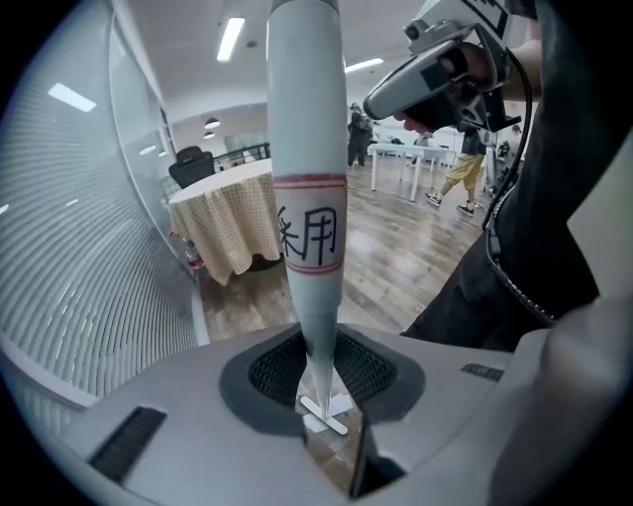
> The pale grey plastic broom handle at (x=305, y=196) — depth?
approx. 0.054 m
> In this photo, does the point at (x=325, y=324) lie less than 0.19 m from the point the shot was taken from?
yes
